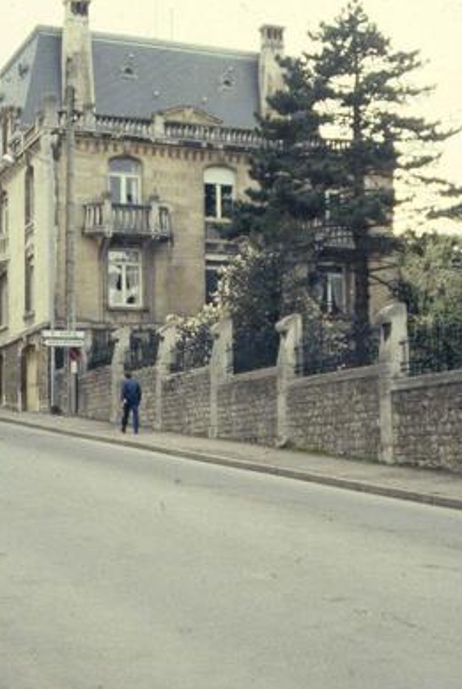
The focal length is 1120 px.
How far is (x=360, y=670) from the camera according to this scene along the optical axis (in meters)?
6.32

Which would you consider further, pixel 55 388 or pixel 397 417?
pixel 55 388

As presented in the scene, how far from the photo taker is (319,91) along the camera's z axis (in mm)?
35400

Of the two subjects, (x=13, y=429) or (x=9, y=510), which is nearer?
(x=9, y=510)

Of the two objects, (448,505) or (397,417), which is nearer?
(448,505)

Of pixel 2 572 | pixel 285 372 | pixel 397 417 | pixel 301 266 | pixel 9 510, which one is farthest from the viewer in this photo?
pixel 301 266

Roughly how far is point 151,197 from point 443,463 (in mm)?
27185

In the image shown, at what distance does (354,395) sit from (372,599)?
15.3 metres

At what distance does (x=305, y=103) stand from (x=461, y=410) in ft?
59.1

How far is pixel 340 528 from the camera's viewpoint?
1278 centimetres

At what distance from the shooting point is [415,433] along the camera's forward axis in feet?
70.6

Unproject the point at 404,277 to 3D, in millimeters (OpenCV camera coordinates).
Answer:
(5737, -2218, 37346)

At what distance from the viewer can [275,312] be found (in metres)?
37.9

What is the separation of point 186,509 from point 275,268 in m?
25.0

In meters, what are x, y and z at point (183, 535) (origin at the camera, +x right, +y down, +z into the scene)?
(-0.49, 1.95, 11.36)

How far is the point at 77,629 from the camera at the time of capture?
6894mm

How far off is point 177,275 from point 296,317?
19222 mm

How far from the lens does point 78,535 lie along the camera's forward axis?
10888mm

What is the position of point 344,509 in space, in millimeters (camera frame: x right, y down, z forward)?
(1533, 2227, 15116)

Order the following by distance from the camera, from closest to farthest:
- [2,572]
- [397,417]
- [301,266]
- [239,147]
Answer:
[2,572], [397,417], [301,266], [239,147]

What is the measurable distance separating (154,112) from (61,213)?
6.25 meters

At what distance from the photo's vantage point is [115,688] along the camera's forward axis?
5726 mm

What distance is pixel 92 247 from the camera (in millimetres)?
44699
